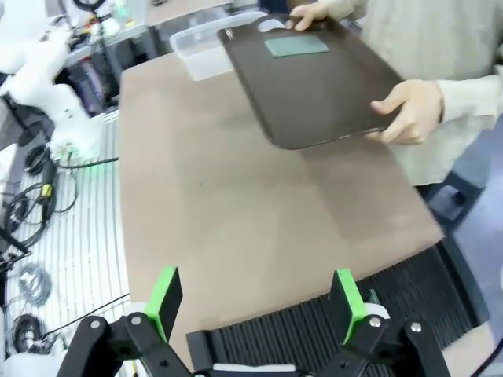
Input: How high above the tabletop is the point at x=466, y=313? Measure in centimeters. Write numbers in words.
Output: two centimetres
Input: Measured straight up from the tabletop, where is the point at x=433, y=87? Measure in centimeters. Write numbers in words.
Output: twenty-five centimetres
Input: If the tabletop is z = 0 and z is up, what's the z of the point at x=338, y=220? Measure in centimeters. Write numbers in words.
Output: zero centimetres
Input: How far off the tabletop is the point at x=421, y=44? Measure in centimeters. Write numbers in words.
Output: twenty-five centimetres
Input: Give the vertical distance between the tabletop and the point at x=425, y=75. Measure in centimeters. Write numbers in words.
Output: nineteen centimetres
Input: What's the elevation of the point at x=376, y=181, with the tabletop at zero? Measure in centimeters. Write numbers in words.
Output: zero centimetres
